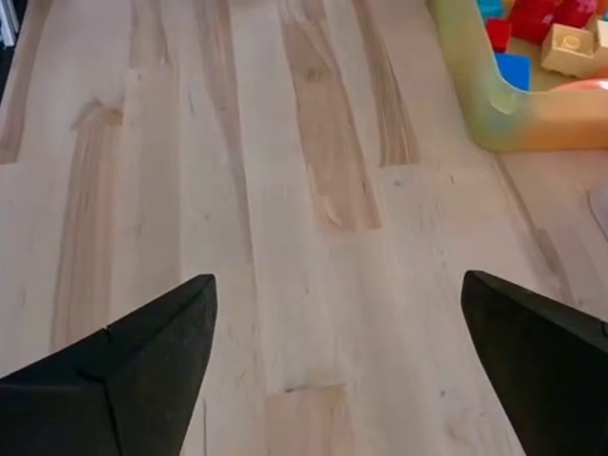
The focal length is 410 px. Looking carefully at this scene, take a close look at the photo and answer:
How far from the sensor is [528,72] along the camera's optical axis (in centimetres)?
30.0

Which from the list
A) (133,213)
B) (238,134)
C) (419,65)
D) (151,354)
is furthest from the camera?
(419,65)

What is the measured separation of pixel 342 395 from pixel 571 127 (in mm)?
238

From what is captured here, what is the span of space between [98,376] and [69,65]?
0.37 m

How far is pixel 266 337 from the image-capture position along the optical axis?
243 mm

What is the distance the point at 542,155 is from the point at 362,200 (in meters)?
0.14

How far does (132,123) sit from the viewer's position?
1.049 ft

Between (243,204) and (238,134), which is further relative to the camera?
(238,134)

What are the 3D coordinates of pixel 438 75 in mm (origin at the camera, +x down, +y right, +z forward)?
(-128, 113, 342)

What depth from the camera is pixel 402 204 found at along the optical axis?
0.935 ft

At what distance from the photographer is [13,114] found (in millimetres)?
325

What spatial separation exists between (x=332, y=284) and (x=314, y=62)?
7.80 inches

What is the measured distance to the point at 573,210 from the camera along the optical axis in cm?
28.2

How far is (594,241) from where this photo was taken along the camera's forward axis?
0.27m

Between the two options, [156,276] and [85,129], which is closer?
[156,276]

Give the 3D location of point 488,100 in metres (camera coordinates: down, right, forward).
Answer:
(-0.085, 0.124, 0.273)

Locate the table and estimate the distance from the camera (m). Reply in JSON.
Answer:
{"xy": [286, 255], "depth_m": 0.268}

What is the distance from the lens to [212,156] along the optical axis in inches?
11.99
